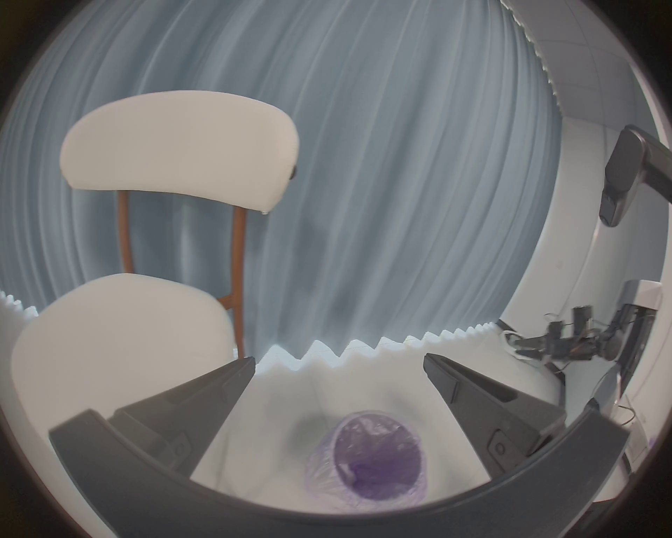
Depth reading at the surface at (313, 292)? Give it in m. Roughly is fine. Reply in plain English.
In camera coordinates, the surface at (313, 292) has a depth of 0.56 metres.
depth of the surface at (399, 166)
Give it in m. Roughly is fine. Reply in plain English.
Relative to the camera, the surface at (399, 166) sits at a depth of 0.49 metres.
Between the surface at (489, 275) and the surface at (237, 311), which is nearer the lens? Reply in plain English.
Depth-wise, of the surface at (237, 311) and the surface at (489, 275), the nearer is the surface at (237, 311).
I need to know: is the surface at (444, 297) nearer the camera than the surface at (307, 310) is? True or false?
false
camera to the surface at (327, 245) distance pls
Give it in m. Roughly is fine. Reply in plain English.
The distance from the camera to the surface at (327, 245) is 0.50 metres.
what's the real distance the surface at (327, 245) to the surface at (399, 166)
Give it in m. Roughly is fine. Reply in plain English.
Going straight from the surface at (327, 245) to the surface at (399, 166) covers 0.33 metres.
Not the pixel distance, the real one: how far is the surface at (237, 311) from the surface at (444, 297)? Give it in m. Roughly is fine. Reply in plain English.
The distance from the surface at (237, 311) to the surface at (444, 297) is 0.98 metres.
